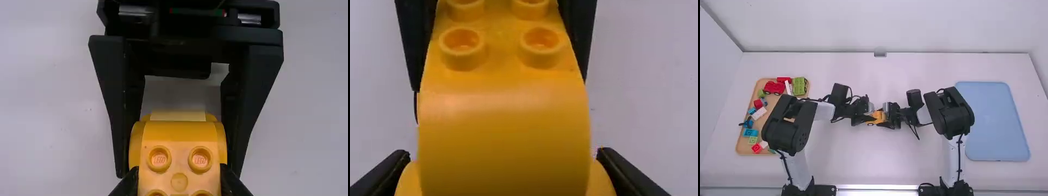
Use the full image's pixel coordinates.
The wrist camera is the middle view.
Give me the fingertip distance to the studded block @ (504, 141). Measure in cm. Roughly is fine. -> roughly 4cm
